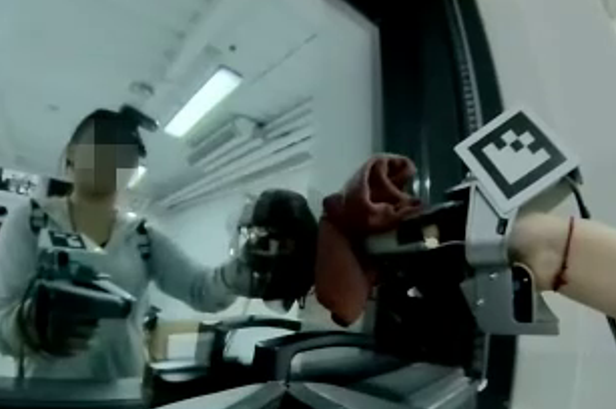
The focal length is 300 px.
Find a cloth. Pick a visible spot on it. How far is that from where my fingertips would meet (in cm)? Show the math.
Where the fingertips would meet: pixel (298, 377), depth ≈ 11.0 cm
Cloth: pixel (372, 205), depth ≈ 24.5 cm
Ahead = object depth - fingertip depth = 24.5 - 11.0 = 13.5 cm
Right of the fingertips ≈ 7.1 cm
Down from the fingertips ≈ -8.0 cm
Straight-line distance = √(ahead² + right² + down²) = √(13.5² + 7.1² + (-8.0)²) = 17.2 cm
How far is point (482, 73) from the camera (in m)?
0.44
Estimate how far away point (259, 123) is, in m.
3.03
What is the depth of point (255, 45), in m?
2.01
